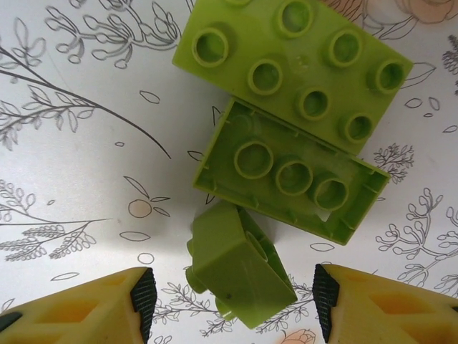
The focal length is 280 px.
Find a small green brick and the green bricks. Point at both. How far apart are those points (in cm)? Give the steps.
Small green brick: at (240, 269), depth ≈ 8.2 cm
Green bricks: at (293, 64), depth ≈ 7.7 cm
Difference in the image plane ≈ 6.0 cm
Depth difference = 8.2 - 7.7 = 0.5 cm
Total distance = sqrt(difference in the image plane^2 + depth difference^2) = sqrt(6.0^2 + 0.5^2) = 6.0 cm
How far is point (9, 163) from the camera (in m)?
0.095
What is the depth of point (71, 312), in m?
0.070
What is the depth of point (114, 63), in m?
0.088
